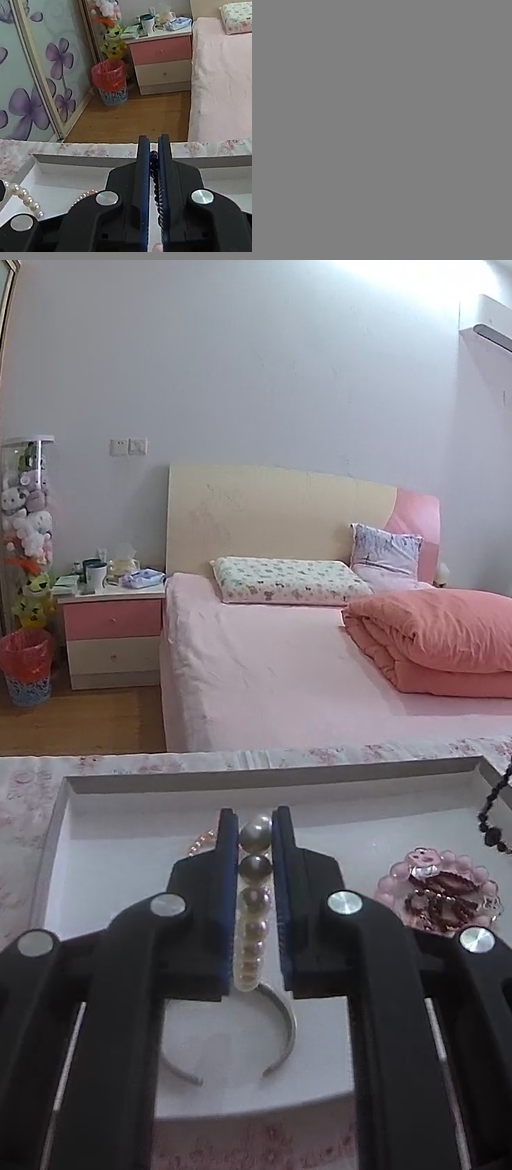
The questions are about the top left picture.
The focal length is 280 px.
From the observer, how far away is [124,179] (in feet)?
0.32

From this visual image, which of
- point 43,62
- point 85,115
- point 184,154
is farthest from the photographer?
point 85,115

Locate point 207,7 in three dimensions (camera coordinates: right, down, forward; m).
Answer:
(0.597, -0.870, 1.833)

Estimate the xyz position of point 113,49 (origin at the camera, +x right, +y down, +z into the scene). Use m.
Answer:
(-0.104, -0.584, 2.067)

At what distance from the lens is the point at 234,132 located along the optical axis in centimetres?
82.7

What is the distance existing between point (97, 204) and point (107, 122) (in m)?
1.83

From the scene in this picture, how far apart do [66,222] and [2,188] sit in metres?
0.13

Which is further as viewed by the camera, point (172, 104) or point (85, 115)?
point (85, 115)

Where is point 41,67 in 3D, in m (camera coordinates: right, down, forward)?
(-0.525, -0.341, 1.609)

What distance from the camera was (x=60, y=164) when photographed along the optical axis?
357 millimetres

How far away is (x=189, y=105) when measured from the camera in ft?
5.95

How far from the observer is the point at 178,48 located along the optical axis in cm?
180.2

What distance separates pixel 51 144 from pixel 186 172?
1.228 feet

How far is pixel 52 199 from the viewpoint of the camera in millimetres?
330

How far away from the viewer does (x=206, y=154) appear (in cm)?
33.8

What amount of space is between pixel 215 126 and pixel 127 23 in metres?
1.54

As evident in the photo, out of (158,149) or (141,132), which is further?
(141,132)

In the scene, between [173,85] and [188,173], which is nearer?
[188,173]

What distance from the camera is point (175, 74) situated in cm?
192.1

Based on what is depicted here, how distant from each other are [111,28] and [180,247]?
209.5 centimetres

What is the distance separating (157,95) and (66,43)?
780 millimetres

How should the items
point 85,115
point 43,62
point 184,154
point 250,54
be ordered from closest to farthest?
point 184,154, point 250,54, point 43,62, point 85,115

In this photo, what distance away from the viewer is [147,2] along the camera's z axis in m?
2.01
